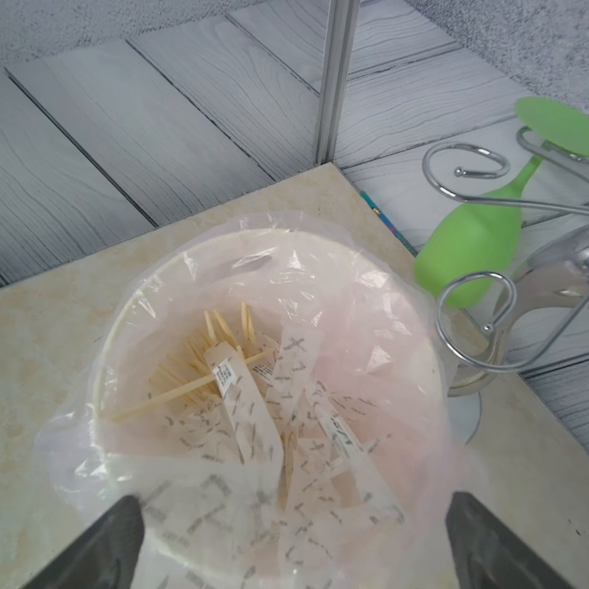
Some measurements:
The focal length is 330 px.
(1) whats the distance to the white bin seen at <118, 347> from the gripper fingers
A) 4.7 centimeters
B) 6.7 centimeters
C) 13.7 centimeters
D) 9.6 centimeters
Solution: C)
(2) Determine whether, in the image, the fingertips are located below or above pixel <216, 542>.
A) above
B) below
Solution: A)
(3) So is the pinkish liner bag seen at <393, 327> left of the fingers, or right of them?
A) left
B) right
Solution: B)
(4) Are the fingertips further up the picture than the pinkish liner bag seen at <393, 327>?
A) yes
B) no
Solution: B)
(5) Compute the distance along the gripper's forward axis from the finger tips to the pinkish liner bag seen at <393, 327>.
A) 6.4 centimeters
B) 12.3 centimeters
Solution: B)
